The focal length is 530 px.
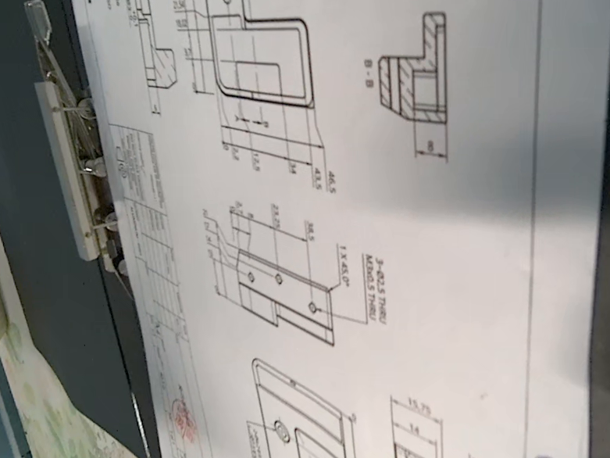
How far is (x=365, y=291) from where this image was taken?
14.4 centimetres

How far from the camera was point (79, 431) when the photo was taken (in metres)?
0.482

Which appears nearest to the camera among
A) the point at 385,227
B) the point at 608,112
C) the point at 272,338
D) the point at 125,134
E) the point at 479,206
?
the point at 608,112

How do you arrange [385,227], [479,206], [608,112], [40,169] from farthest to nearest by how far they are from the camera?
[40,169] > [385,227] > [479,206] > [608,112]

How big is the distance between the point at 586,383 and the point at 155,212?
0.572 ft

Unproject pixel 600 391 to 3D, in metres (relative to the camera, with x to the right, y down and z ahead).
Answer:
(0.060, 0.031, 0.101)

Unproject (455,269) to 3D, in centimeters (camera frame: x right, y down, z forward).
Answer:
(3.5, 0.9, 11.8)

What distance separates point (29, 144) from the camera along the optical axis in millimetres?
320

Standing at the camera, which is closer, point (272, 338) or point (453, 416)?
point (453, 416)

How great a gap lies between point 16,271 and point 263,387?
12.96 inches

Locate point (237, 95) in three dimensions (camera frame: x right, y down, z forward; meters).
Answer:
(-0.019, -0.038, 0.162)

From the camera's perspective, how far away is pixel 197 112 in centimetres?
18.2

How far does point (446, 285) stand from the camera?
12.2cm

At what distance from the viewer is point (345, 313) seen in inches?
6.05

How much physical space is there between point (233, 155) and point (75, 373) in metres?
0.283

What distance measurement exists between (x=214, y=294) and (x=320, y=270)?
0.222 ft

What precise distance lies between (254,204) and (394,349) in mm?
62

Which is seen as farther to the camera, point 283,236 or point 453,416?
point 283,236

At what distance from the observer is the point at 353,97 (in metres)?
0.126

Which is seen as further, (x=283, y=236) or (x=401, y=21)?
(x=283, y=236)

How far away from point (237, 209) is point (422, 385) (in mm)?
80

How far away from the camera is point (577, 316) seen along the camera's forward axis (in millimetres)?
99

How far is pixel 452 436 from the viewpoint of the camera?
136mm
